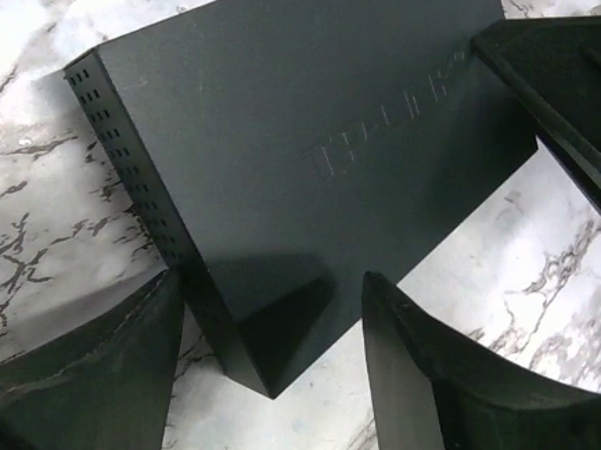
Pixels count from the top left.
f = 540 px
Taking depth into account, the point at column 130, row 165 and the point at column 200, row 418 are 79 mm apart.
The distance from the camera to the black switch at column 308, row 143 is 148 mm.
Of the point at column 418, row 346 and the point at column 446, row 96, the one farther from the camera is the point at column 446, row 96.
The distance of the point at column 313, row 105 from the black switch at column 308, row 143 is about 11 mm.
